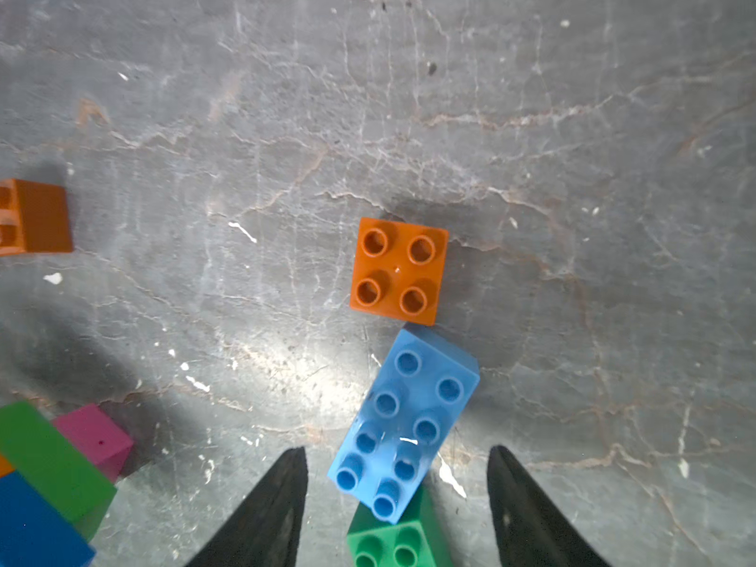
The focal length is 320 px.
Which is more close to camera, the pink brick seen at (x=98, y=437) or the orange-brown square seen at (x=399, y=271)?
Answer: The orange-brown square.
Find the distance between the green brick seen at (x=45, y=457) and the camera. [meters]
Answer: 0.140 m.
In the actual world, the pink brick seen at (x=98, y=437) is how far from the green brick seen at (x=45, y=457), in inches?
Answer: 0.8 in.
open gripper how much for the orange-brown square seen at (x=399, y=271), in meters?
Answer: 0.031 m.
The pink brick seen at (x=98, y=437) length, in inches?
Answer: 1.4 in.
